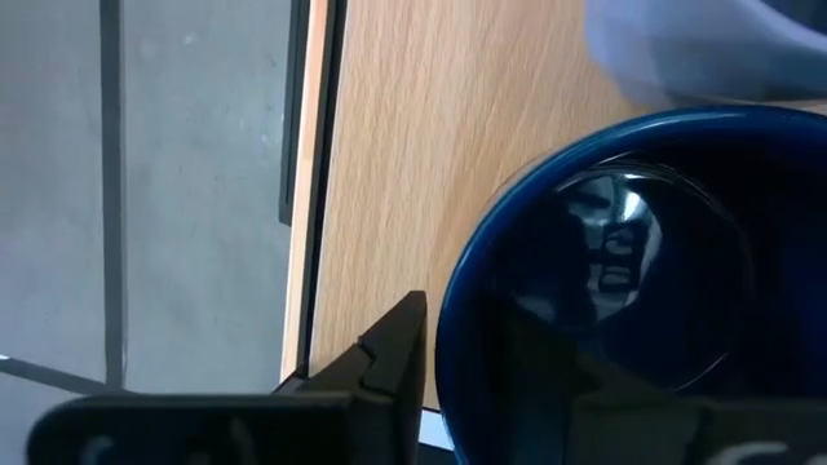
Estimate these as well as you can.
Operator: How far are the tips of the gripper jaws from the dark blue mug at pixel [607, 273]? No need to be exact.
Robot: 6 cm
